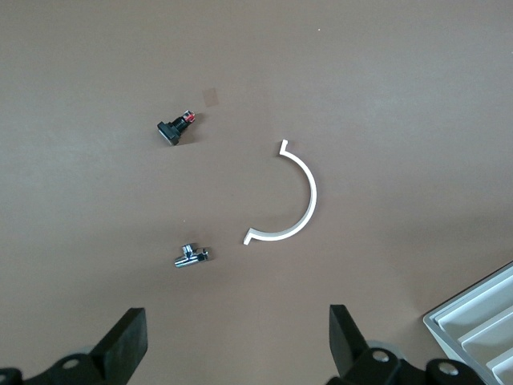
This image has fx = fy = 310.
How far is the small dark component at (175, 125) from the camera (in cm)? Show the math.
True span: about 6.3 cm
Opposite edges: (164, 137), (190, 111)
Span in the image = sqrt((190 - 164)^2 + (137 - 111)^2) = 37 px
Depth = focal length * true span / span in the image = 310 * 6.3 / 37 = 52.8 cm
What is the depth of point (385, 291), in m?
0.568
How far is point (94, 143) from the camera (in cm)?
55.2
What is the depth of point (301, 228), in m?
0.558
